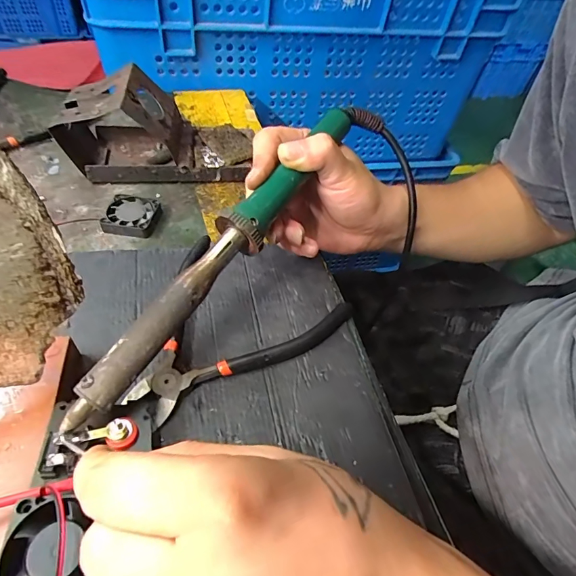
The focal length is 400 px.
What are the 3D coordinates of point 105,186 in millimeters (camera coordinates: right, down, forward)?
(-169, -94, 369)

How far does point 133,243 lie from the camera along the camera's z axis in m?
0.330

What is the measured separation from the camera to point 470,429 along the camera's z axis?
13.75 inches

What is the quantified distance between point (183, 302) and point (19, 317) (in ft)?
0.266

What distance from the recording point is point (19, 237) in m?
0.181

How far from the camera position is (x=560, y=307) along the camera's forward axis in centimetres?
37.4

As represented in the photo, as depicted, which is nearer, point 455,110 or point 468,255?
point 468,255

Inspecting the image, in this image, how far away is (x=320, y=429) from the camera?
0.793 feet

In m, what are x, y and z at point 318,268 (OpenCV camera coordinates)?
(0.025, -0.016, 0.330)

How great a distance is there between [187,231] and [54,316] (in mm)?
155

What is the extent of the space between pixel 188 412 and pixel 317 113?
49.7 cm

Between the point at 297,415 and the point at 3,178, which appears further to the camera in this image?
the point at 297,415

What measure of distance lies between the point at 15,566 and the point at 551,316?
0.419m

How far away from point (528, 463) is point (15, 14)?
1.917m

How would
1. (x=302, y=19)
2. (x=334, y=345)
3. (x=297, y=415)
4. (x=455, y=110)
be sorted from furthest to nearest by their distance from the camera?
(x=455, y=110)
(x=302, y=19)
(x=334, y=345)
(x=297, y=415)

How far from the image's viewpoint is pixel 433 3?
0.507 m

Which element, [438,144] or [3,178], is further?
[438,144]

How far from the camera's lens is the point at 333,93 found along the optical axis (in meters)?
0.579

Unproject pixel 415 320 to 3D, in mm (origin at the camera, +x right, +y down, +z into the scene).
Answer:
(139, 35, 438)

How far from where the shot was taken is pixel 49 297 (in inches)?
8.20

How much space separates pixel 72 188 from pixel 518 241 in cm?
42.3

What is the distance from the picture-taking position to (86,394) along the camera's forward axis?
0.634ft

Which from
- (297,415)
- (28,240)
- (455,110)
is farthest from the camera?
(455,110)
